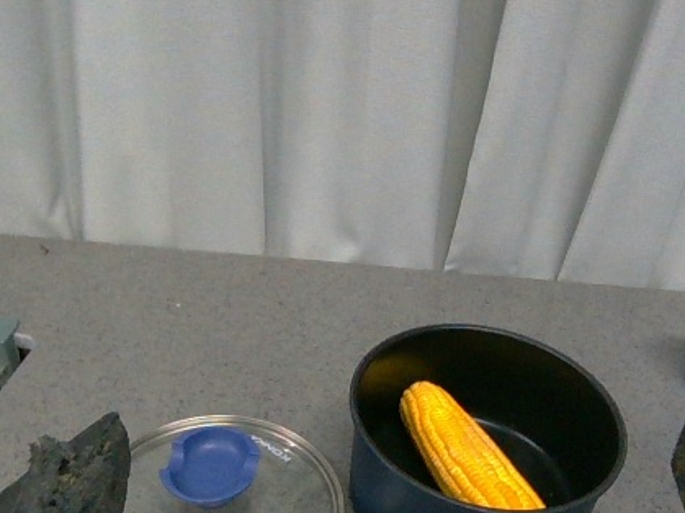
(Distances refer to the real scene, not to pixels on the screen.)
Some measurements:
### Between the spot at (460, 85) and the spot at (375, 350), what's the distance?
308 mm

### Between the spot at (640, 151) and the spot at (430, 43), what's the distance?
225 mm

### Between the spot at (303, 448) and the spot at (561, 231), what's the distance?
391 mm

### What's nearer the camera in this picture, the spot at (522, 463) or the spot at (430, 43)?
The spot at (522, 463)

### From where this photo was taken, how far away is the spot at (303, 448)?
462 mm

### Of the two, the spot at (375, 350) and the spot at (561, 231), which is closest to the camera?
The spot at (375, 350)

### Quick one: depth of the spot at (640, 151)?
632 mm

